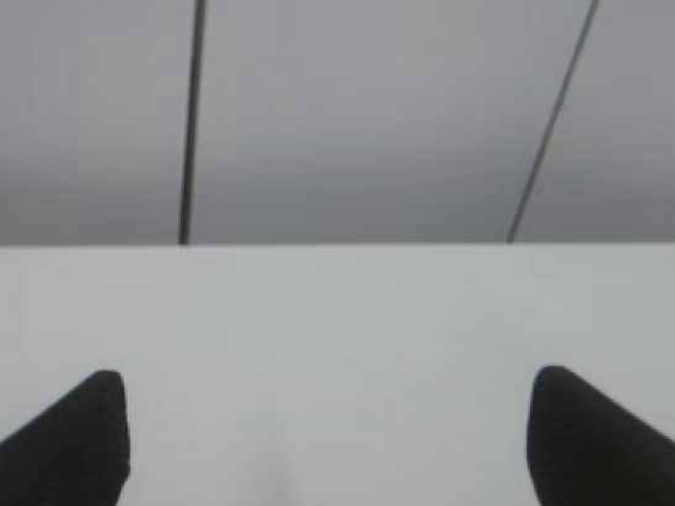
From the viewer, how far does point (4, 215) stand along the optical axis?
18.72 inches

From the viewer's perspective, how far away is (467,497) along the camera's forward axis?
10.88 inches

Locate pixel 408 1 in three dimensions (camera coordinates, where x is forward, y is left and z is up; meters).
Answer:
(0.463, -0.054, 0.192)

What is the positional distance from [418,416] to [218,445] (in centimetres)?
10.1

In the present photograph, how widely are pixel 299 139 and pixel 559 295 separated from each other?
0.23m

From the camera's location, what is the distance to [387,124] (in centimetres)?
51.8

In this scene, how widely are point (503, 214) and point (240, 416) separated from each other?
0.39m

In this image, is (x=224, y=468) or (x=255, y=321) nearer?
(x=224, y=468)

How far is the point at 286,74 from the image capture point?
1.554 ft

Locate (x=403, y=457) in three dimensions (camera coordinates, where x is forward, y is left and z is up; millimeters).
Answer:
(287, -30, -94)

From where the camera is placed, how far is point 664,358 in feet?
1.32

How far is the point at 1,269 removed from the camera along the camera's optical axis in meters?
0.37

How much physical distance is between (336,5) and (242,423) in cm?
31.5

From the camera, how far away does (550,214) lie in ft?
2.03

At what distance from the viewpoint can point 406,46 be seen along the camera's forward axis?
48.3 cm

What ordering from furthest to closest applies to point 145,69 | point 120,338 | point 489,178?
point 489,178
point 145,69
point 120,338

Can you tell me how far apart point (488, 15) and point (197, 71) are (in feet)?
0.77

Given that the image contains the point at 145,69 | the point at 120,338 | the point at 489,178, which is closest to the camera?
the point at 120,338

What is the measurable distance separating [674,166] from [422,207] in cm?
26.2

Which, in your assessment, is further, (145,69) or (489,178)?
(489,178)

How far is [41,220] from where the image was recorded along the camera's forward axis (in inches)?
19.09

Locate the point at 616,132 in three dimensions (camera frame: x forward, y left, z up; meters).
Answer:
(0.583, -0.261, 0.113)
